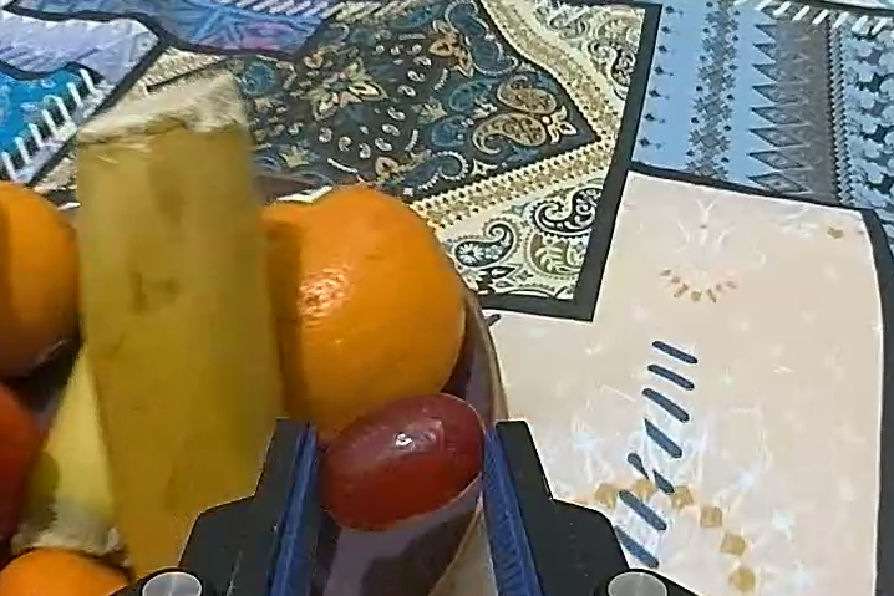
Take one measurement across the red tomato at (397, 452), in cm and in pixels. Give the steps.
True size ≈ 1.8 cm
Edge pixels: (381, 408), (420, 514)
Size in the image = sqrt((420 - 381)^2 + (514 - 408)^2) = 113 px
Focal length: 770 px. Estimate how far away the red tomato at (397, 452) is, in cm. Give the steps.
Distance from the camera = focal length * true size / size in the image = 770 * 1.8 / 113 = 12.3 cm
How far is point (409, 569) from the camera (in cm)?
15.8
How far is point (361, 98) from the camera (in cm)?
30.6
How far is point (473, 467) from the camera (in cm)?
11.9
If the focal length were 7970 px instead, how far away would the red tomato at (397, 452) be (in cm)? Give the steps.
Distance from the camera = focal length * true size / size in the image = 7970 * 1.8 / 113 = 127.0 cm
